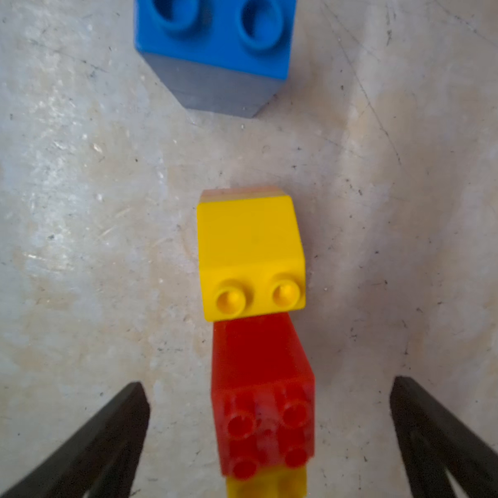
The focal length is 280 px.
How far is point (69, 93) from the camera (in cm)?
12.3
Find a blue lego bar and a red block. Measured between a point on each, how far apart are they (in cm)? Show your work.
Blue lego bar: pixel (216, 47), depth ≈ 6.1 cm
Red block: pixel (262, 376), depth ≈ 8.5 cm
Gap across the image ≈ 7.8 cm
Depth gap = 8.5 − 6.1 = 2.4 cm
Distance = √(gap across the image² + depth gap²) = √(7.8² + 2.4²) = 8.2 cm
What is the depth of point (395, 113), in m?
0.15
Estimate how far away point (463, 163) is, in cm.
16.4
